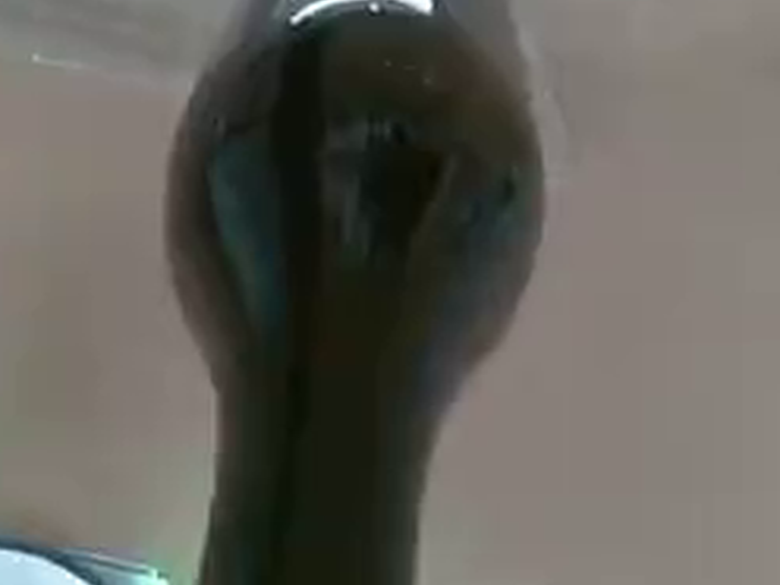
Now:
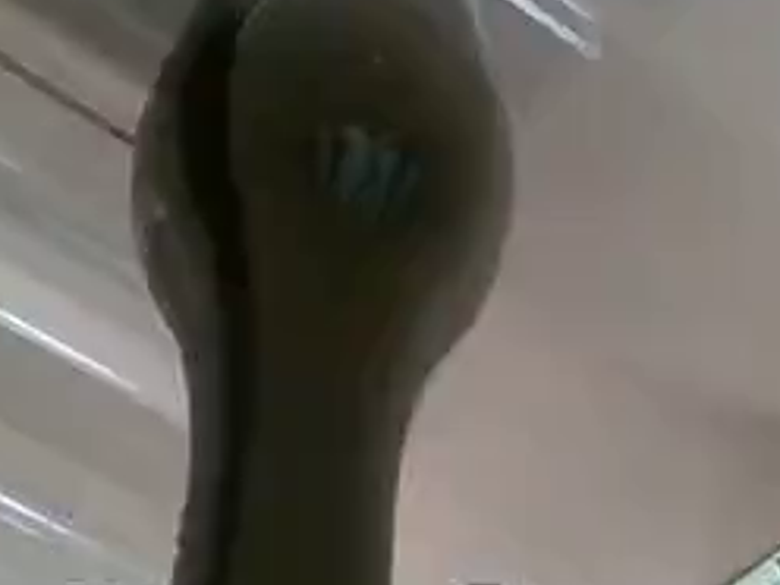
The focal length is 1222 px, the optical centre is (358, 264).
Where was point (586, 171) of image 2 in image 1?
out of view
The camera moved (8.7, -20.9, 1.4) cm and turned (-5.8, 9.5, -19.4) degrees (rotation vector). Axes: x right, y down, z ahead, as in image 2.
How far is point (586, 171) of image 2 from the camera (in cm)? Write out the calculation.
In image 1: out of view, so can't triangulate
Depth ≈ 44.2 cm
